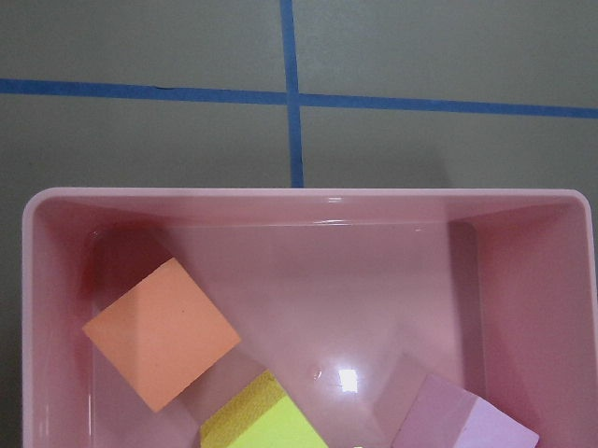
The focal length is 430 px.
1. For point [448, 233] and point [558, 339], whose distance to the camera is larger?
point [448, 233]
